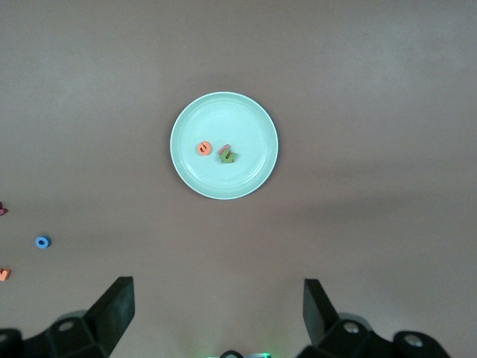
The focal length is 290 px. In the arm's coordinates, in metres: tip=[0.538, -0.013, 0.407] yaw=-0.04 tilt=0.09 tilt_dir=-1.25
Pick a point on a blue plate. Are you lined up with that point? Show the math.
Blue plate: at (220, 118)
Spot straight below the gripper: (225, 168)
Gap right in the image ≈ -0.008 m
Gap up in the image ≈ 0.095 m
Image right, in the arm's axes = (cos(yaw), sin(yaw)) = (cos(-0.04), sin(-0.04)) = (0.999, -0.040)
Image up, in the arm's axes = (-sin(yaw), cos(yaw)) = (0.040, 0.999)
Move = gap right * image right + gap up * image up = -0.008 * (0.999, -0.040) + 0.095 * (0.040, 0.999) = (-0.004, 0.095) m
New position = tip + move = (0.538, -0.013) + (-0.004, 0.095) = (0.534, 0.082) m
Distance to move = sqrt((-0.004)^2 + 0.095^2) = 0.095 m
Lined up (within 0.02 m)? 0.095 >= 0.02, so no
